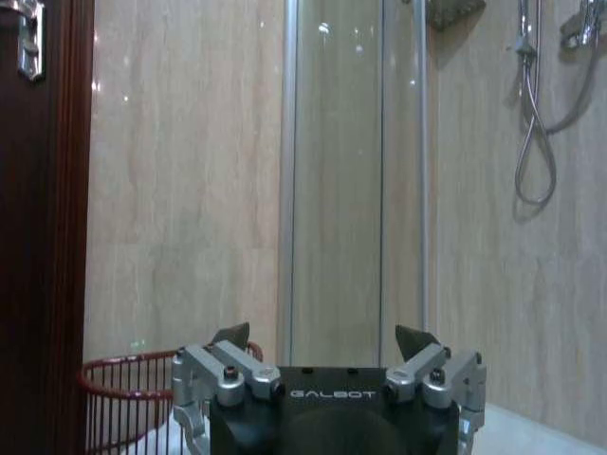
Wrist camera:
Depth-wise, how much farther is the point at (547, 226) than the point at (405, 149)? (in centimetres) 46.8 centimetres.
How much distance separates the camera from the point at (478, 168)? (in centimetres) 133.5 centimetres.
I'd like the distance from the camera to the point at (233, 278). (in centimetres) 88.0 centimetres.
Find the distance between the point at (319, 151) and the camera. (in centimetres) 87.0 centimetres.
